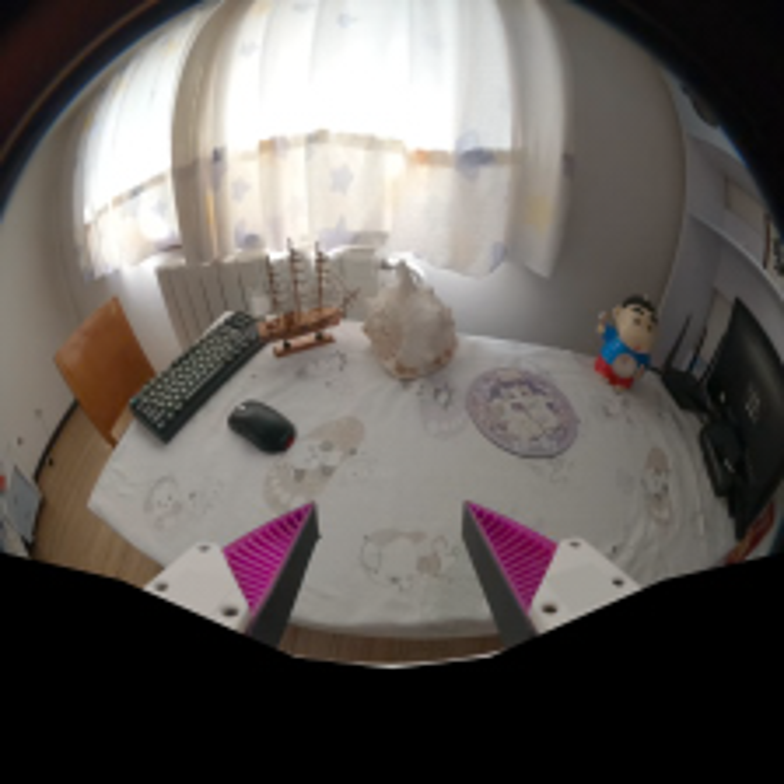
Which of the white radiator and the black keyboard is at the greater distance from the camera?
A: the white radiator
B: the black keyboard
A: the white radiator
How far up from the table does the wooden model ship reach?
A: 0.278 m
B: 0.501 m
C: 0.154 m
C: 0.154 m
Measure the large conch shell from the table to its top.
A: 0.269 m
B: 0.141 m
B: 0.141 m
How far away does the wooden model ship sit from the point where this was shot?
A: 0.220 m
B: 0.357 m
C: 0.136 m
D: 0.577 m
D: 0.577 m
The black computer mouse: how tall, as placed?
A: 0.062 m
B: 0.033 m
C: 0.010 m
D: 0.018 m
B: 0.033 m
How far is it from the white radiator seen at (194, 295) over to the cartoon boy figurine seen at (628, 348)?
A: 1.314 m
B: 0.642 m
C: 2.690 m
A: 1.314 m
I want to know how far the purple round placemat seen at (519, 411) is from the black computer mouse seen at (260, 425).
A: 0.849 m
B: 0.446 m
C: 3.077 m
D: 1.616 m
B: 0.446 m
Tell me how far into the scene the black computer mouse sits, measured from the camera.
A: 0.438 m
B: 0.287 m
A: 0.438 m
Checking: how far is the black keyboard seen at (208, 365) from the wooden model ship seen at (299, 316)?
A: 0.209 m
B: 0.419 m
A: 0.209 m
